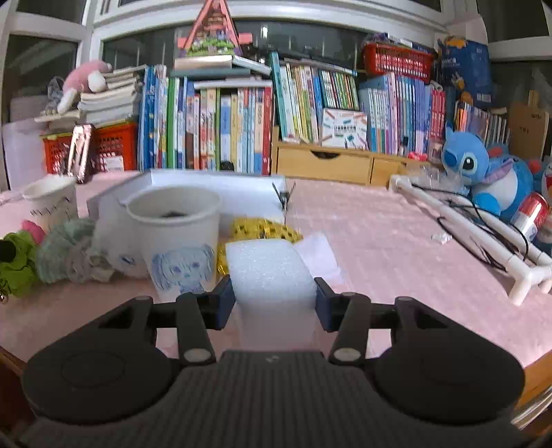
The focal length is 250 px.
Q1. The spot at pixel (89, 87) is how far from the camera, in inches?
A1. 20.2 inches.

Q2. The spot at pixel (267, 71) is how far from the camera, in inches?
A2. 22.5 inches.

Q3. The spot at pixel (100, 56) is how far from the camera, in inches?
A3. 26.6 inches.

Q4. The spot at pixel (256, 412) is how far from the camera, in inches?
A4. 1.5 inches.

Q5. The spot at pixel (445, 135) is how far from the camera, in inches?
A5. 23.5 inches.

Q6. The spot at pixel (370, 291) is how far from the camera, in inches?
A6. 9.3 inches.

